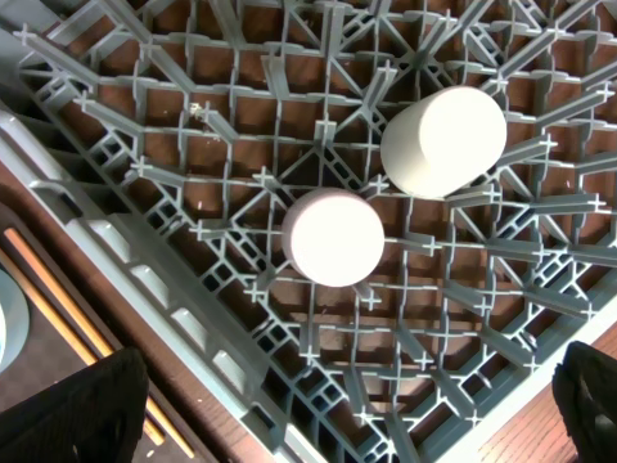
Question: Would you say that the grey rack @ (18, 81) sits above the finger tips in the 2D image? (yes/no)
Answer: yes

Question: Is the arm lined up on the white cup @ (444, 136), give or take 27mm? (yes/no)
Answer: no

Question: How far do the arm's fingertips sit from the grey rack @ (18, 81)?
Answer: roughly 372mm

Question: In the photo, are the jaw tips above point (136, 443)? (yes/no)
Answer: yes

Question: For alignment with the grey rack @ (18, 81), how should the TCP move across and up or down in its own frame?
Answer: left 256mm / up 42mm

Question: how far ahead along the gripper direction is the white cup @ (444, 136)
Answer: roughly 187mm

